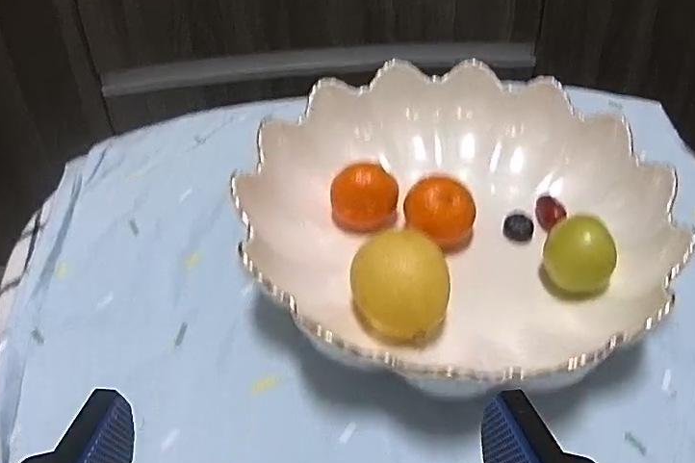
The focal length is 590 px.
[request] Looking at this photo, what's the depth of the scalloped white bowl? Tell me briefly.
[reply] 422 millimeters.
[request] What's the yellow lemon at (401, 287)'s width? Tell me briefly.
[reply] Around 52 millimeters, I'd say.
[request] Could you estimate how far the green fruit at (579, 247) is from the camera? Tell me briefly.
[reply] 321 millimeters or so.
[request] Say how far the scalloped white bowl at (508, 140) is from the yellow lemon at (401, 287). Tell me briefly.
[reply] The distance is about 184 millimeters.
